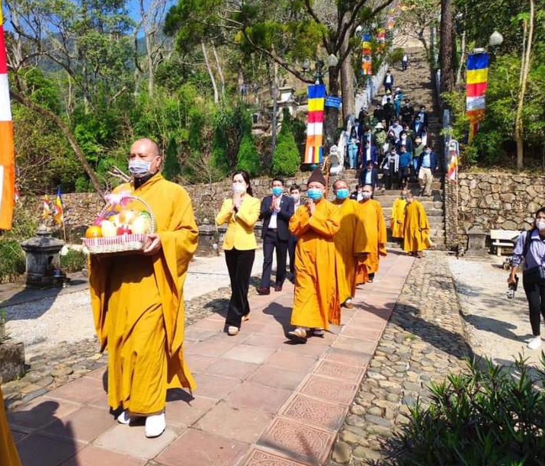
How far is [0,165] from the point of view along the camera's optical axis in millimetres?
2903

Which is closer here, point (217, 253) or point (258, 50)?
point (217, 253)

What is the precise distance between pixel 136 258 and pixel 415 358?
3.03m

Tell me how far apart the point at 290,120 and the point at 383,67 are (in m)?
11.6

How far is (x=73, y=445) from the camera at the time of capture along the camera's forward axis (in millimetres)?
2615

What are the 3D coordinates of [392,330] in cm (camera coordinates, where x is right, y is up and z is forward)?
(148, -120, 527)

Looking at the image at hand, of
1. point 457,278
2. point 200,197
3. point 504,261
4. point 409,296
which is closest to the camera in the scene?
point 409,296

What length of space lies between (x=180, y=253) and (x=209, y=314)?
313 cm

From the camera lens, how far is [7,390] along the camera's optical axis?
345 cm

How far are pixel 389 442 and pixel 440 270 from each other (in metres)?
7.98

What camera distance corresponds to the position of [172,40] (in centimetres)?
3055

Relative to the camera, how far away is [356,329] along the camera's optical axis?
5200 mm

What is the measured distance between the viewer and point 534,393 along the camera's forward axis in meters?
2.28

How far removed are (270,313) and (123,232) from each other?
362 cm

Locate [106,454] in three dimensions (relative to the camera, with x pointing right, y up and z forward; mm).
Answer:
(-986, -1312, 2538)

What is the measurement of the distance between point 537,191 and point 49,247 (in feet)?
44.2

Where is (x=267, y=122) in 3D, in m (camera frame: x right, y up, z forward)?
(-0.25, 6.10, 23.56)

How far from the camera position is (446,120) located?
16.0 m

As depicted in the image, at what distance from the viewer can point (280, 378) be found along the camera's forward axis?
3.67 meters

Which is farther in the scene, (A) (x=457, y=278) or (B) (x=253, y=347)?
(A) (x=457, y=278)

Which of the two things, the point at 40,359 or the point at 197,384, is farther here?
the point at 40,359

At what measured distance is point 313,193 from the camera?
4.63 m

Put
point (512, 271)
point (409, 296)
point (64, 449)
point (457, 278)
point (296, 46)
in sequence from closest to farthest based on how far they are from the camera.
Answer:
point (64, 449) → point (512, 271) → point (409, 296) → point (457, 278) → point (296, 46)
